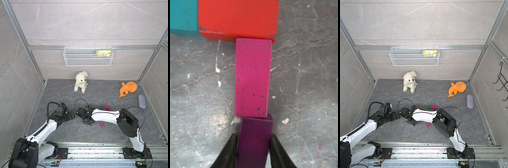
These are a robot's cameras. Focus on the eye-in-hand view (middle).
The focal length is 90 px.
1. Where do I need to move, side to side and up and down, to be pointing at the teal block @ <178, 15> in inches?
Jog 2.2in left and 3.9in up.
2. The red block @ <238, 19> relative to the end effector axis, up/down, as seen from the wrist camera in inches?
Jog 3.8in up.
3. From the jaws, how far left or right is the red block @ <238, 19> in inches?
Just about 0.5in left.
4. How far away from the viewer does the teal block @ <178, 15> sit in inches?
Its depth is about 2.7in.
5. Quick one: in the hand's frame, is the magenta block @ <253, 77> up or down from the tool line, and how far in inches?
Looks like 2.3in up.
